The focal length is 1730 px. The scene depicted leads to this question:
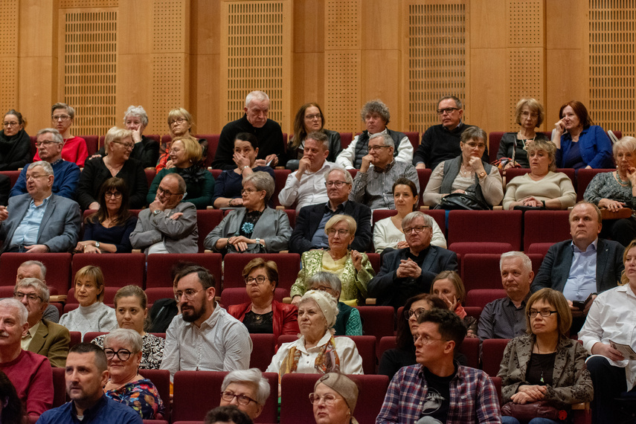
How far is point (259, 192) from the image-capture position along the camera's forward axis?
8.64 meters

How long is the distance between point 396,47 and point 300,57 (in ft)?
3.27

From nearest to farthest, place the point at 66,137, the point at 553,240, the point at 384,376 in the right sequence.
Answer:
the point at 384,376
the point at 553,240
the point at 66,137

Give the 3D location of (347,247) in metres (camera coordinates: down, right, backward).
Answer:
(0.16, 0.13, -7.79)

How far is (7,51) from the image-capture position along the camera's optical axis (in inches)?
521

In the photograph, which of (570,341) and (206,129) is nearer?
(570,341)

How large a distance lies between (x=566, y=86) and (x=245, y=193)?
449 centimetres

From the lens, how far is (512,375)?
5.82 m

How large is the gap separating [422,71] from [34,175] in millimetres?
4539

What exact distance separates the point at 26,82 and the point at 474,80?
3414mm

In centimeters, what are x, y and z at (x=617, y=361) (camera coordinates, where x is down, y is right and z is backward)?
(52, 104, -603)

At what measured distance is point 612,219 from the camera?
27.0 ft

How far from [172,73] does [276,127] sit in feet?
7.74

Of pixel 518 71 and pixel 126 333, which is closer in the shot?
pixel 126 333

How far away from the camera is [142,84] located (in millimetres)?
13102

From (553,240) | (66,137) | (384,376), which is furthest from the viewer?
(66,137)

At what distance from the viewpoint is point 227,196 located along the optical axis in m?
9.66

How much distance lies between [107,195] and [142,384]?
3397 millimetres

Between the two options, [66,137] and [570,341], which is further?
[66,137]

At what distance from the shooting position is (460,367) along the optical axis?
5195mm

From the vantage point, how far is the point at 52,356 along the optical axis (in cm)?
632

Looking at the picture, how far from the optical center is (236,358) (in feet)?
20.1

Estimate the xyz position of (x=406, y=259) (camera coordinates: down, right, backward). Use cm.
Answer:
(20, 38, -750)
